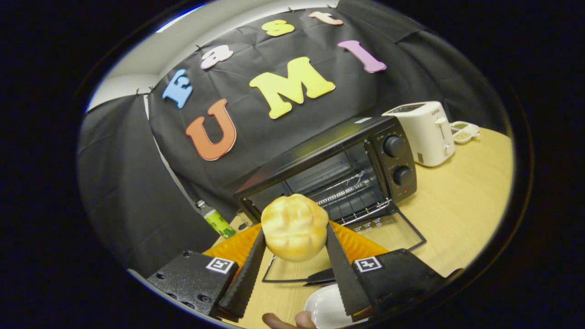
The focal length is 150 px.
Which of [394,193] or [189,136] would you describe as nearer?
[394,193]

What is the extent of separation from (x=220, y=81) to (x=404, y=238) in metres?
1.034

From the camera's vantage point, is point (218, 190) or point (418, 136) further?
point (218, 190)

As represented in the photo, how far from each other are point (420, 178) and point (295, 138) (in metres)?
0.505

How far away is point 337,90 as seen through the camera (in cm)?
57.0

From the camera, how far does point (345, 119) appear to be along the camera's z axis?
58.2cm

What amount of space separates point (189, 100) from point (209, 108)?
0.206 metres

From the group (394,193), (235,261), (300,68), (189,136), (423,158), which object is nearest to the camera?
(235,261)

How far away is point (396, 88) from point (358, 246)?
2.765 ft

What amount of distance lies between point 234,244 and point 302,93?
0.692 m

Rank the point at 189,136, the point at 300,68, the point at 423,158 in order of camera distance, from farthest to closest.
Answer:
the point at 189,136, the point at 300,68, the point at 423,158

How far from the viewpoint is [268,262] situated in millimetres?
276

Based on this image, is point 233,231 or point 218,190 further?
point 218,190

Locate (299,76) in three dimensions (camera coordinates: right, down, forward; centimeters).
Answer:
(1.6, -52.6, 59.0)

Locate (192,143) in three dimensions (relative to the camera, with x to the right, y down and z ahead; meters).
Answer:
(-0.587, -0.177, 0.693)

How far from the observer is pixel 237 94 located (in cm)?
63.7

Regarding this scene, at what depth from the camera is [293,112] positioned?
24.25 inches

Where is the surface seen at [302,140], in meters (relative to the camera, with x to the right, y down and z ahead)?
(0.027, -0.145, 0.622)

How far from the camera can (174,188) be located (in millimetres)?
644

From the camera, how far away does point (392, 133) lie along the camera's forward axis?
185 millimetres

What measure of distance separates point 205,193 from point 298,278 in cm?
76.8

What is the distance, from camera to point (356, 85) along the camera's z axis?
0.548m

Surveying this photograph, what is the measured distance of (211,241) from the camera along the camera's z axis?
0.684 meters
